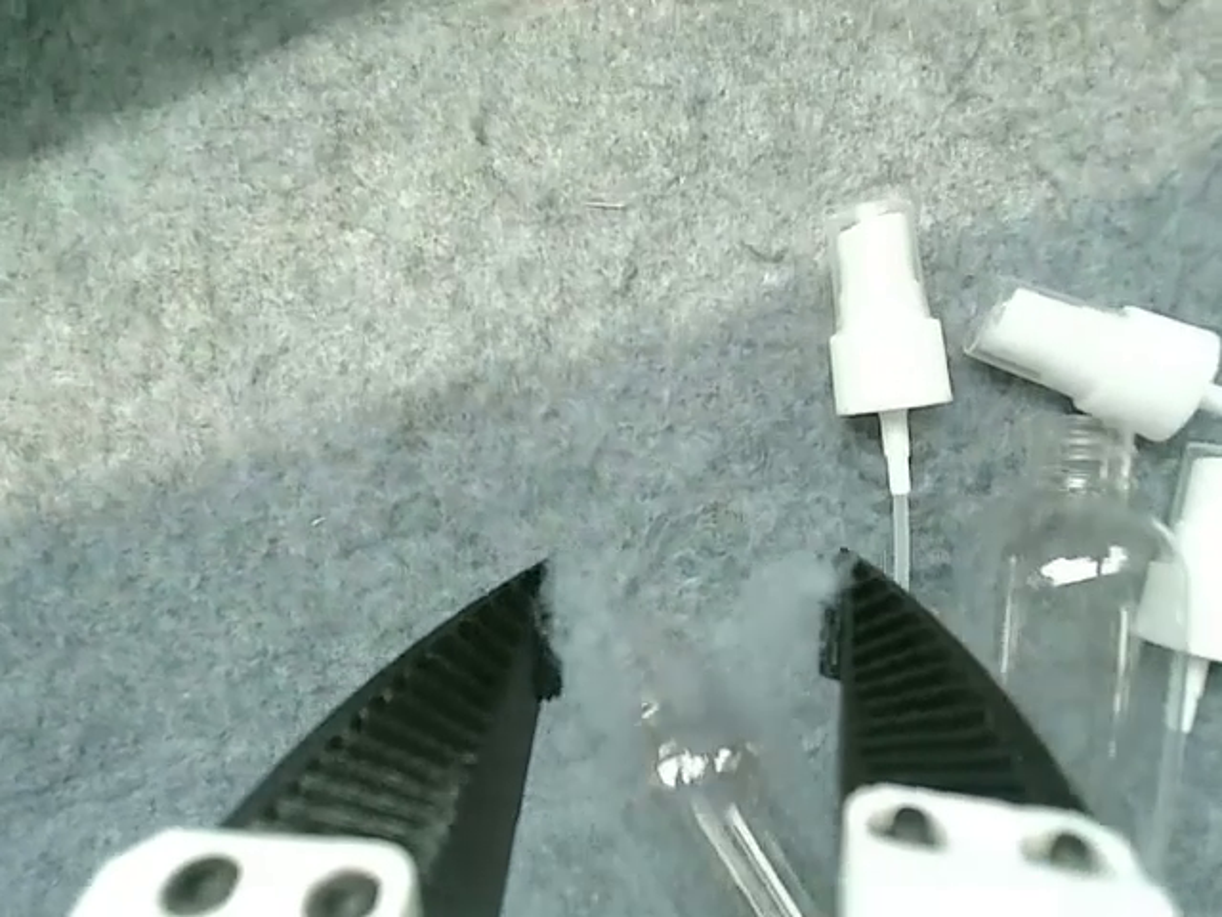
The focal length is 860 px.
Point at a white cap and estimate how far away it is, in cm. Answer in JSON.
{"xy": [1135, 367], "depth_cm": 16.5}
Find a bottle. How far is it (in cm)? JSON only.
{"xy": [1062, 554], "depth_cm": 16.0}
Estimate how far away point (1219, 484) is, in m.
0.172
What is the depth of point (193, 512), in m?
0.211
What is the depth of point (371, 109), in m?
0.197
